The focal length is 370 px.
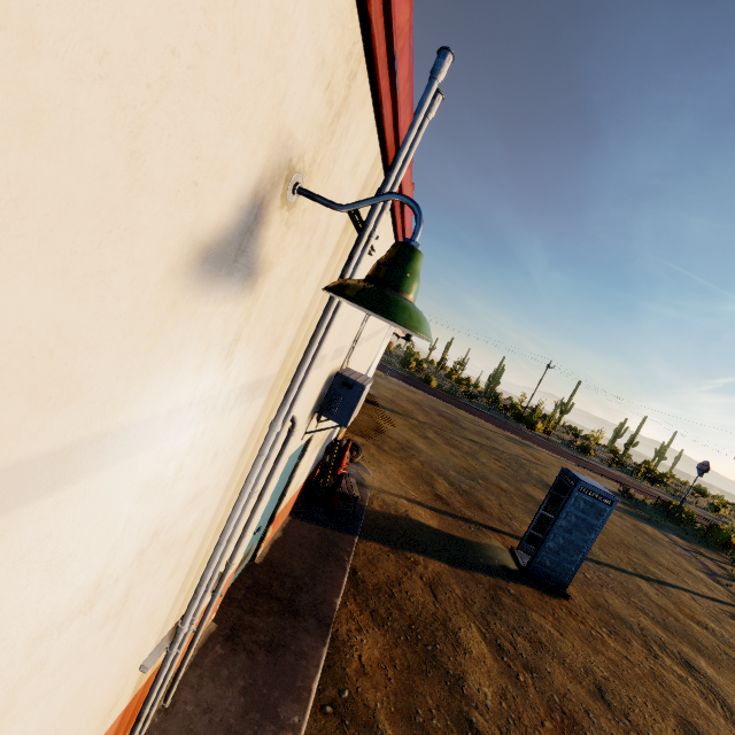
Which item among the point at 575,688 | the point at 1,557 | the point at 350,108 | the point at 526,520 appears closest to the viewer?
the point at 1,557

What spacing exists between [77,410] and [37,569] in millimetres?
525

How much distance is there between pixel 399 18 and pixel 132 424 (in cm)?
172

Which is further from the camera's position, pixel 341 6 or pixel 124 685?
pixel 124 685

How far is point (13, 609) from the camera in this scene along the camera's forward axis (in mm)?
1018

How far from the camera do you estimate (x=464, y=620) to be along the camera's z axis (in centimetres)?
634

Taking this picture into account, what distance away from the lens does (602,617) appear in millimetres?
8750

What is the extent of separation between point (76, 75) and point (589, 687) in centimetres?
912

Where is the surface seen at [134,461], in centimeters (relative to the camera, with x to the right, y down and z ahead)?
(-79, 32, 124)

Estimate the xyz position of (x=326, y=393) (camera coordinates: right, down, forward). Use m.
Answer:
(-0.46, 0.29, 4.15)

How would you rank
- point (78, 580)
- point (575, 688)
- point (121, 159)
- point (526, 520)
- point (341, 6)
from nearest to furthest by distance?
point (121, 159)
point (341, 6)
point (78, 580)
point (575, 688)
point (526, 520)

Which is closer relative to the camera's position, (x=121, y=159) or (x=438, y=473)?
(x=121, y=159)

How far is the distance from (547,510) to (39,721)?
10.5 m

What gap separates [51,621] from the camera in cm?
122

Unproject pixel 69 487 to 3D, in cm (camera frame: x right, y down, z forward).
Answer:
(-81, 33, 100)

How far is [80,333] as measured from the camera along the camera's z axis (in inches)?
32.0

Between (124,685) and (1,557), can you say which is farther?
(124,685)

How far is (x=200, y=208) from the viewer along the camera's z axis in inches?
38.6

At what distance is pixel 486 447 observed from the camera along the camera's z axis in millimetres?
22344

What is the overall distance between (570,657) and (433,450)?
397 inches

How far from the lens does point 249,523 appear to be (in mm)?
3090

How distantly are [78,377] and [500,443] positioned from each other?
1052 inches

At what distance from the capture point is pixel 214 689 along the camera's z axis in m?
3.60
